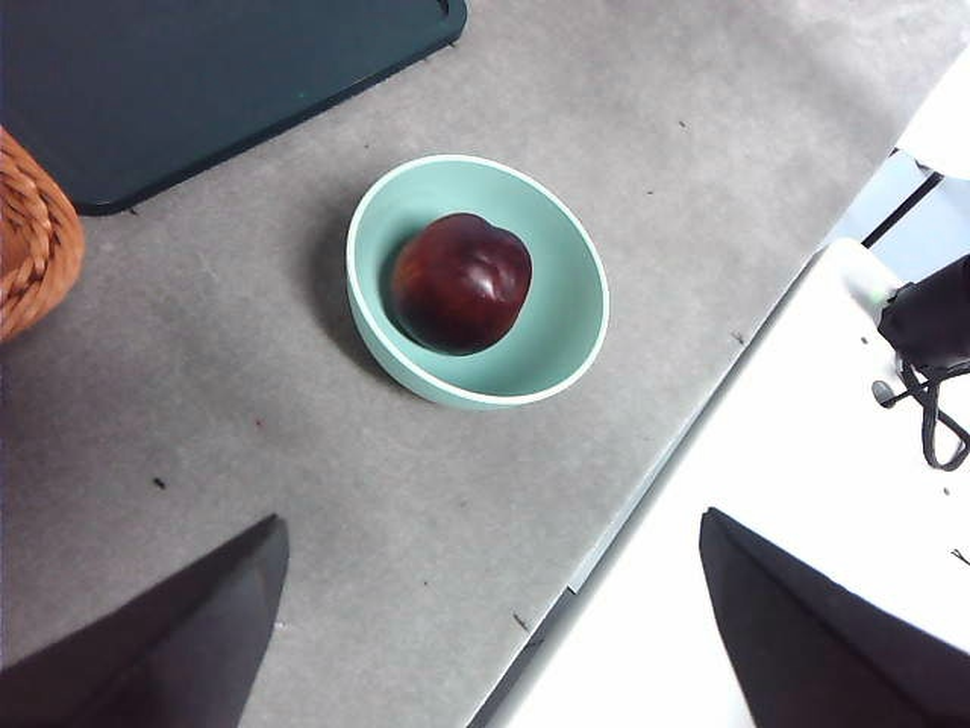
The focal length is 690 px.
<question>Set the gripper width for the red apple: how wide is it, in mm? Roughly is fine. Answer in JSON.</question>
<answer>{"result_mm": 57}</answer>
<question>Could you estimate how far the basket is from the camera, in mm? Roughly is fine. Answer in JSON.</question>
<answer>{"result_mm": 224}</answer>
